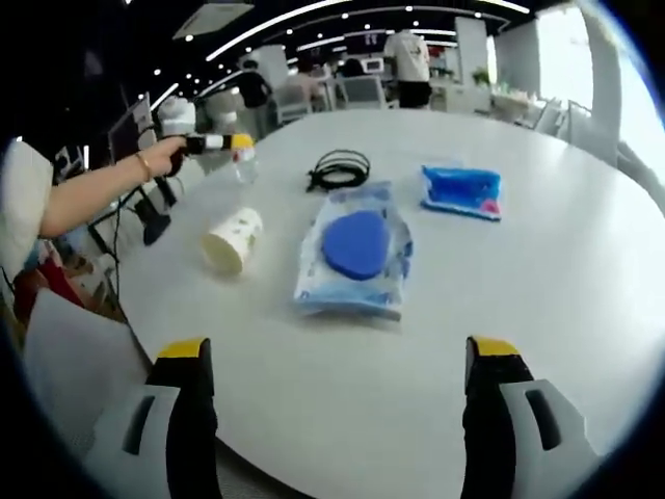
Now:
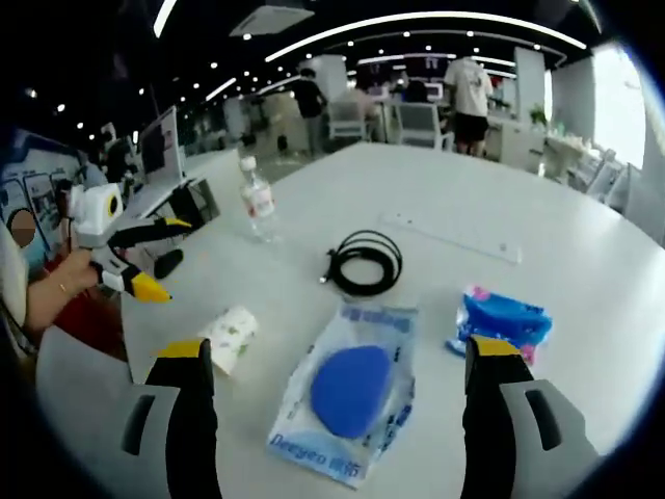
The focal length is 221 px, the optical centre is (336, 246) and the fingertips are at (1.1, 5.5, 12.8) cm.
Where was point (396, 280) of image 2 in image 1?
[367, 178]
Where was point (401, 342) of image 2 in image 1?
[384, 206]
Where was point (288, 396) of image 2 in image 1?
[304, 259]
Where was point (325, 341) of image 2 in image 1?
[324, 217]
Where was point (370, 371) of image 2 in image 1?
[367, 226]
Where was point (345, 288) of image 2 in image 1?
[328, 187]
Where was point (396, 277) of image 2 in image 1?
[367, 172]
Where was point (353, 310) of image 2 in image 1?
[340, 194]
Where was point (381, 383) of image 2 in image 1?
[380, 232]
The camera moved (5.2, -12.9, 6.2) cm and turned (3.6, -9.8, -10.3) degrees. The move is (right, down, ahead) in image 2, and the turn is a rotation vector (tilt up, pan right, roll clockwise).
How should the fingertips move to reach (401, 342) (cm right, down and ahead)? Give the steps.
Same point in image 1: (384, 206)
Lens distortion: too large to triangulate
Estimated depth ≈ 22.6 cm
Right of the camera ≈ 7.4 cm
Down from the camera ≈ 10.9 cm
From the fingertips = (right, down, depth) − fingertips = (7.4, 10.9, 22.6) − (1.1, 5.5, 12.8) = (6.3, 5.4, 9.8) cm
Between the fingers? no
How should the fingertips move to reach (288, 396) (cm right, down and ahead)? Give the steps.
Same point in image 1: (304, 259)
Lens distortion: too large to triangulate
Estimated depth ≈ 18.7 cm
Right of the camera ≈ -5.0 cm
Down from the camera ≈ 15.7 cm
From the fingertips = (right, down, depth) − fingertips = (-5.0, 15.7, 18.7) − (1.1, 5.5, 12.8) = (-6.1, 10.2, 5.9) cm
Between the fingers? no
